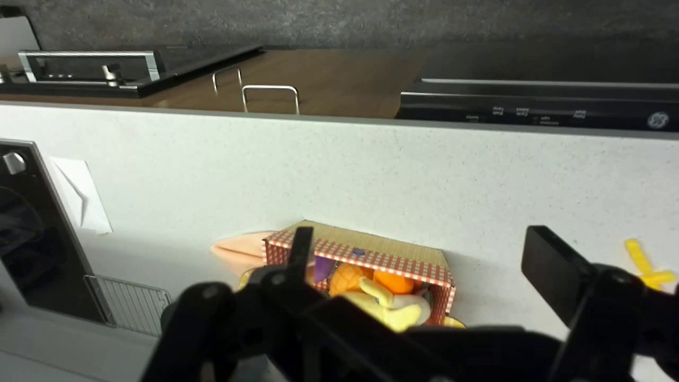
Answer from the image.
Which one's nearer, the spot at pixel (81, 27) or the spot at pixel (419, 54)?

spot at pixel (419, 54)

Which is farther away in this picture, the spot at pixel (242, 35) or the spot at pixel (476, 312)?

spot at pixel (242, 35)

Could you work out the distance between the spot at pixel (476, 312) and the spot at pixel (137, 138)? Report lengths in cm. Digits only.

63.8

What depth does the camera see the spot at pixel (309, 325) at? Report lengths in cm. Digits only.

9.2

Give the depth of the spot at pixel (137, 138) relative to the camera. Report lengths in cm. Digits only.

67.0

